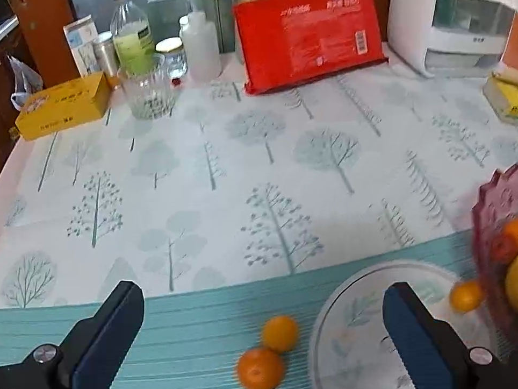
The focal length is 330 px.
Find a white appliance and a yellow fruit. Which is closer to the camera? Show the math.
White appliance: pixel (453, 32), depth ≈ 47.0 cm
Yellow fruit: pixel (280, 333), depth ≈ 26.7 cm
Depths: 26.7 < 47.0
Closer: yellow fruit
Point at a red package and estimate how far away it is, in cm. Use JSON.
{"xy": [301, 37], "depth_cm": 48.9}
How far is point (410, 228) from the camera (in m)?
0.357
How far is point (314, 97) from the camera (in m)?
0.531
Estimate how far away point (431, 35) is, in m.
0.479
